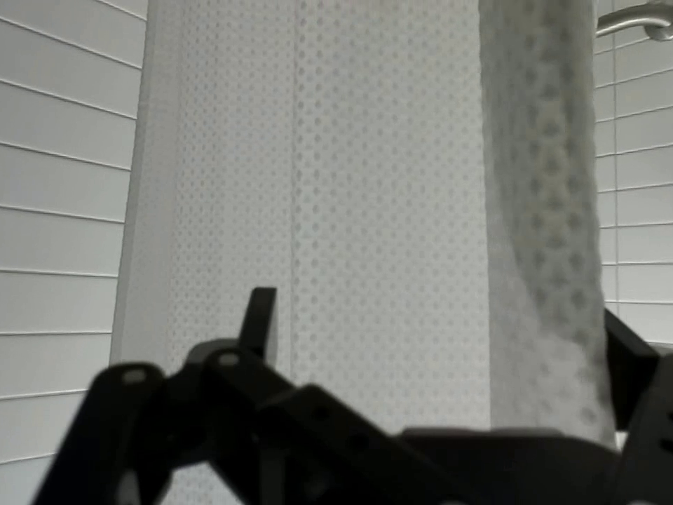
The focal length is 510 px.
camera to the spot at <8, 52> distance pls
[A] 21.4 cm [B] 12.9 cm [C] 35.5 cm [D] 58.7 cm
[D] 58.7 cm
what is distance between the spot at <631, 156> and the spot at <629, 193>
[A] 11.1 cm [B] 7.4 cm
[B] 7.4 cm
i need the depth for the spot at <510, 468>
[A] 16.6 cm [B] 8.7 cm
[B] 8.7 cm
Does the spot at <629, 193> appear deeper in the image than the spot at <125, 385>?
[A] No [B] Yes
[B] Yes
